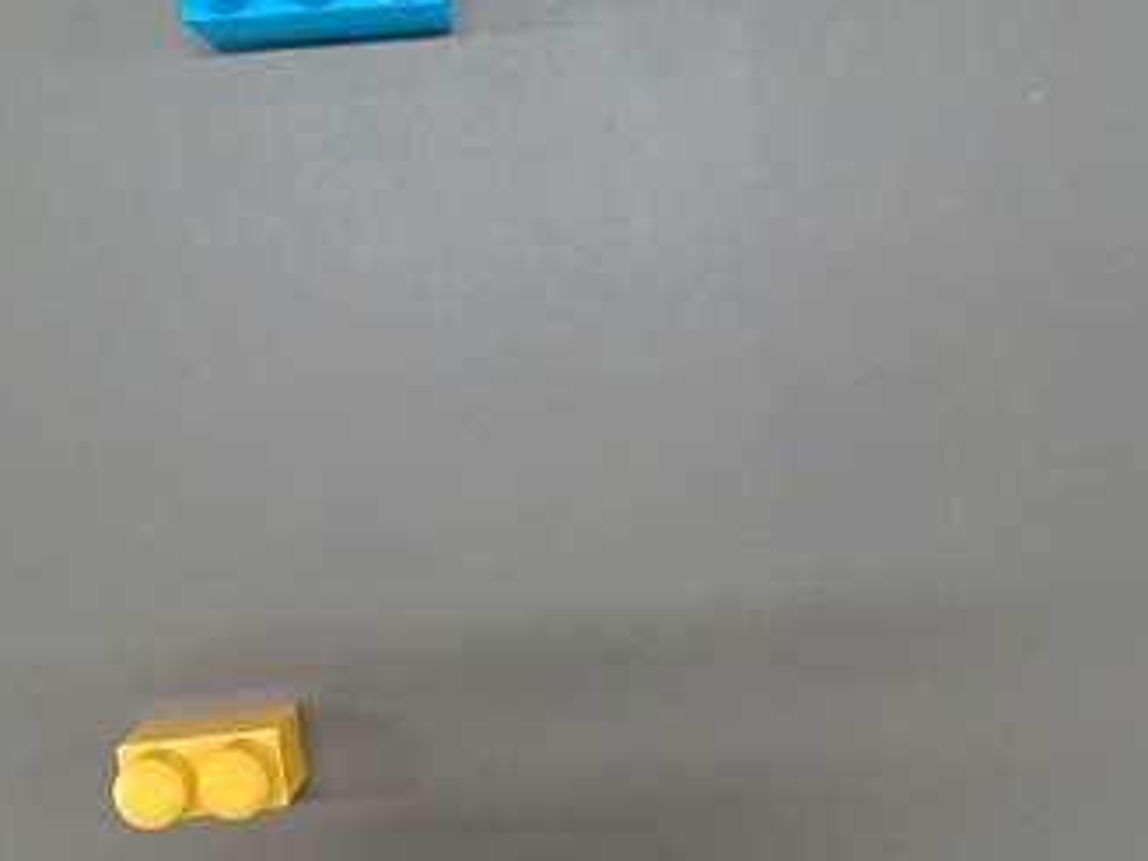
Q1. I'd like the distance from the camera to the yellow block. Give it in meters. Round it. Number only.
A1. 0.50

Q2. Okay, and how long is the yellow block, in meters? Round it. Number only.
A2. 0.07

